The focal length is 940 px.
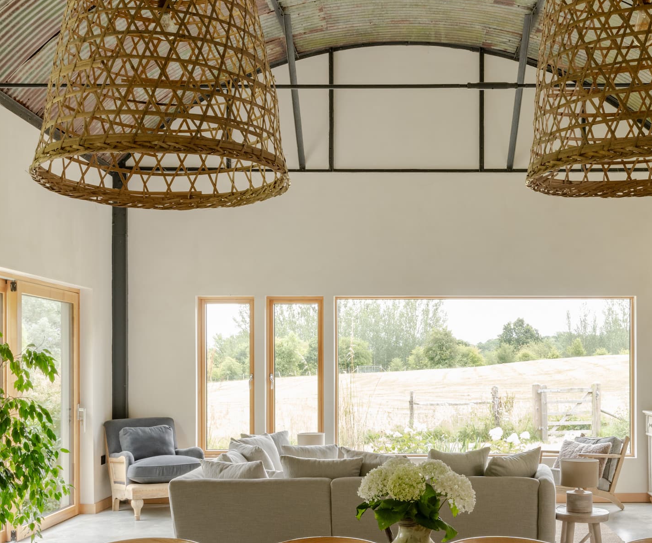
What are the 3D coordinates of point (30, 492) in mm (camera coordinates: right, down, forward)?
(-1830, 1374, 6065)

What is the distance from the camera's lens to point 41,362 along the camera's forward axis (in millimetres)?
6047

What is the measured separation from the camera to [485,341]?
10055 millimetres

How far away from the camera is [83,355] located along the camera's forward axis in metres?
9.50

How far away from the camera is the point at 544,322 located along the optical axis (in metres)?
10.0

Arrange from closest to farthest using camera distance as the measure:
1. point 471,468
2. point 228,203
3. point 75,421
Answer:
point 228,203 < point 471,468 < point 75,421

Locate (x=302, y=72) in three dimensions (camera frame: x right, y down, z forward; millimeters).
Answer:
(-252, -2145, 10188)

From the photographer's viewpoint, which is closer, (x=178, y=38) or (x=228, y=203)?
(x=178, y=38)

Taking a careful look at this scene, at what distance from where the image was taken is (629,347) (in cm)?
989

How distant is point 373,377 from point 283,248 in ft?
5.54

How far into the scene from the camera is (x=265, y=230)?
33.1ft

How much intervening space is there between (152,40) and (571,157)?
1.19 m

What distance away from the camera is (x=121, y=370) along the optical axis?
10.1 meters

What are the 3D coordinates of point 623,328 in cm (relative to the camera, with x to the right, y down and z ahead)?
(321, 61, 991)

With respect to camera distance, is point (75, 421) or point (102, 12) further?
point (75, 421)

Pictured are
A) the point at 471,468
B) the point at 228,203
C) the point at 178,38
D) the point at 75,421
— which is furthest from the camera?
the point at 75,421

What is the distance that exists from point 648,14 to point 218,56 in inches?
46.4

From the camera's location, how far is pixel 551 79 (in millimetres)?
2799

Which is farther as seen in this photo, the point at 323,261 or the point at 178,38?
the point at 323,261

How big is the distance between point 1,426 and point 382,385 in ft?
16.5

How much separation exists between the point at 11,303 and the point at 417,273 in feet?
13.3

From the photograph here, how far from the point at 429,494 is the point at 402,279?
23.7 ft

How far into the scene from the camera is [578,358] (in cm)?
996
